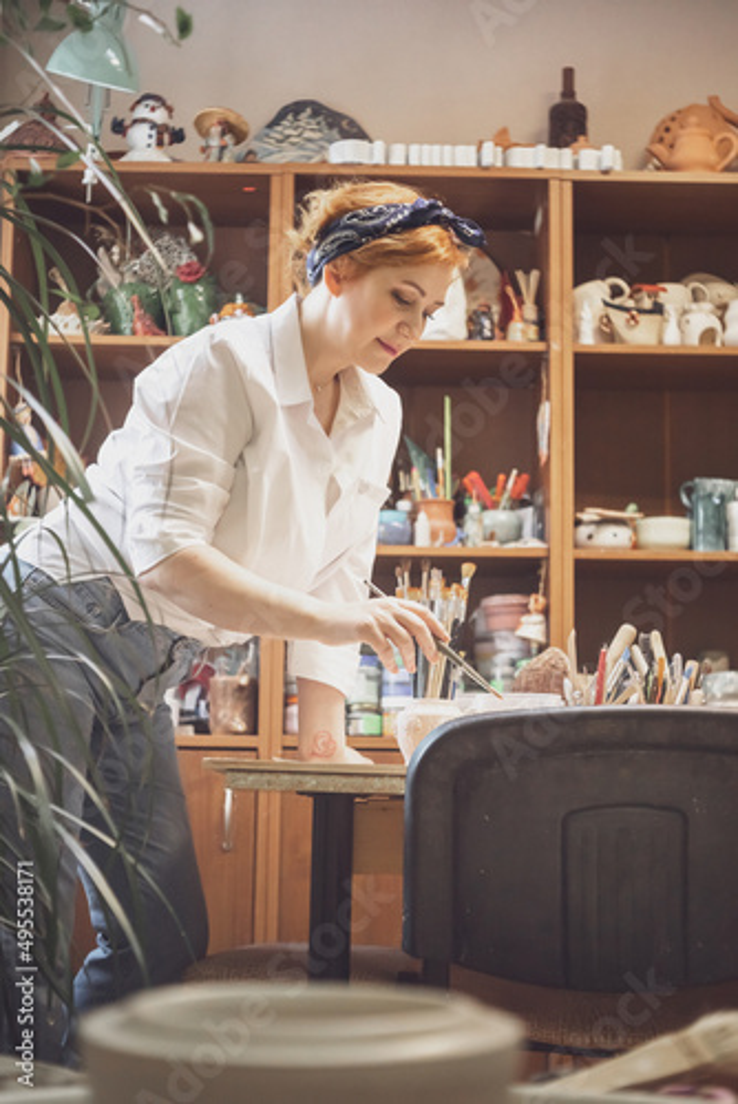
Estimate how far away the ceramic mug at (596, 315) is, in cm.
345.1
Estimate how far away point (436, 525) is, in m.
3.400
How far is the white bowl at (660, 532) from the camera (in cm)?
337.9
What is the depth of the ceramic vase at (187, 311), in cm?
346.7
